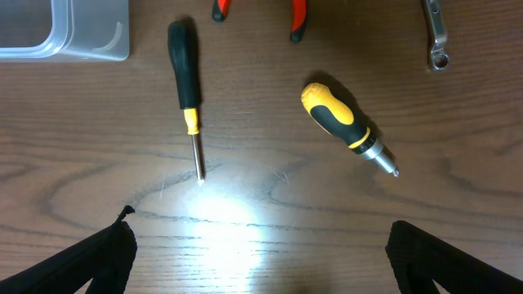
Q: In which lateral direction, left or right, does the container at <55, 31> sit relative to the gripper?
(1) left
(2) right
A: (1)
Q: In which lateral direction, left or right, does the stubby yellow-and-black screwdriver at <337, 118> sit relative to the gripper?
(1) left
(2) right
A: (2)
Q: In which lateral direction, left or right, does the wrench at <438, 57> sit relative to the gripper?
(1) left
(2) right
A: (2)
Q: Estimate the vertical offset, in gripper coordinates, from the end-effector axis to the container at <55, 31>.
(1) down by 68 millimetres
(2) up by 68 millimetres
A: (2)
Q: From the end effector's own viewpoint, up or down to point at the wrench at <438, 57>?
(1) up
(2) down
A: (1)
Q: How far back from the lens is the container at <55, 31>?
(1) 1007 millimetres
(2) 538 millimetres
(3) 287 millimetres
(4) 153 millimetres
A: (4)
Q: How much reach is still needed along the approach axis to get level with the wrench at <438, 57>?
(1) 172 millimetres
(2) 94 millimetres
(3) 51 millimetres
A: (1)
